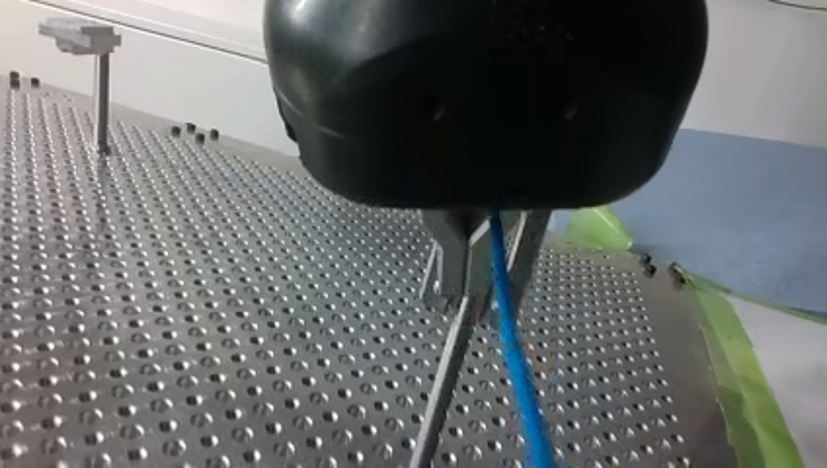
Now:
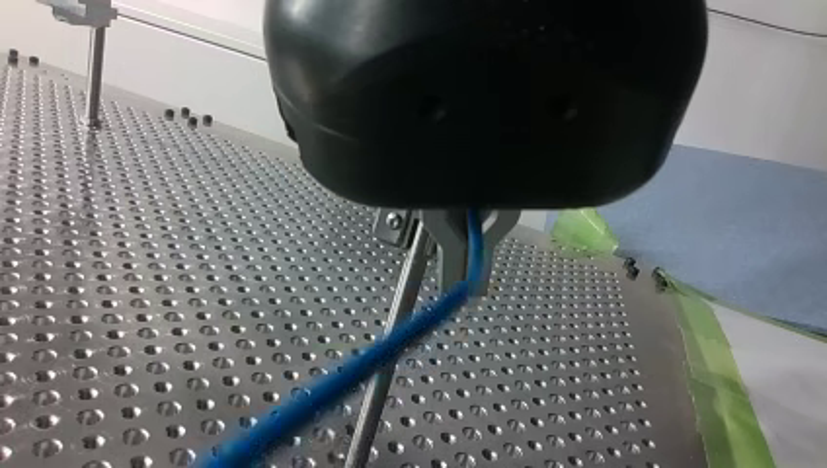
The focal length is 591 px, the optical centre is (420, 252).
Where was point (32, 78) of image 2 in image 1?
[35, 103]
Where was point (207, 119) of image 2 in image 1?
[214, 134]
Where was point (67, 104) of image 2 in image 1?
[74, 129]
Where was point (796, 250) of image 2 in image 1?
[809, 234]
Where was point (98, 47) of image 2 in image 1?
[104, 74]
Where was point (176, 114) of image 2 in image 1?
[182, 130]
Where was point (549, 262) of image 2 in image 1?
[566, 264]
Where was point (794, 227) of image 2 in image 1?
[806, 209]
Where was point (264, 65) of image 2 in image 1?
[265, 67]
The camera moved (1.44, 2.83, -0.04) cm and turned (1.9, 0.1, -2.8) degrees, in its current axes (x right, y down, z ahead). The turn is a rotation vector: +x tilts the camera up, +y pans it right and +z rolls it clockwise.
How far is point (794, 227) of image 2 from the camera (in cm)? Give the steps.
In image 1: (806, 209)
Lens distortion: small
With the camera's turn undone = (806, 209) rotated by (-1.9, -0.1, 2.8) degrees = (805, 248)
Shift in y = 248 - 227 = 21 px
Pixels from centre = 248 - 252 = -4 px
Depth = (focal length * move down - pixels from centre * move ahead) / shift = (591 * 2.83 - (-4) * (-0.04)) / 21 = (1672.53 - 0.16) / 21 = 1672.37 / 21 = 79.6 cm
